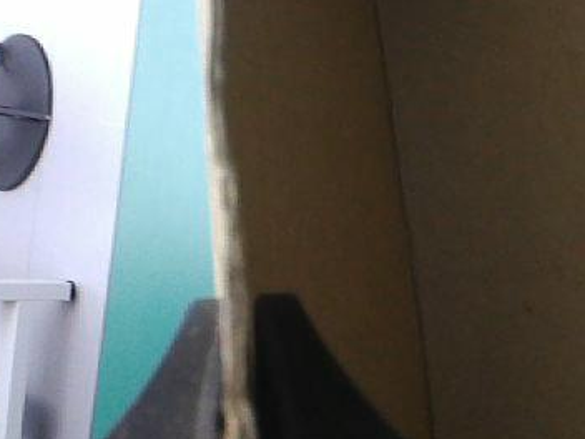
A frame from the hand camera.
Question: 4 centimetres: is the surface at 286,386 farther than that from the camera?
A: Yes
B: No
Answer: A: Yes

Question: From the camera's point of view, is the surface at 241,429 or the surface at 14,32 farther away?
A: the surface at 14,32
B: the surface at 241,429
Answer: A: the surface at 14,32

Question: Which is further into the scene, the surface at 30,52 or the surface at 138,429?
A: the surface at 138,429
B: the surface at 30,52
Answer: B: the surface at 30,52

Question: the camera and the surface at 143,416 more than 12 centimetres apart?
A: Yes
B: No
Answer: B: No

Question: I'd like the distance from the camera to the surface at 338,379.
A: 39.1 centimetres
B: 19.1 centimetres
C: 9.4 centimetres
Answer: C: 9.4 centimetres

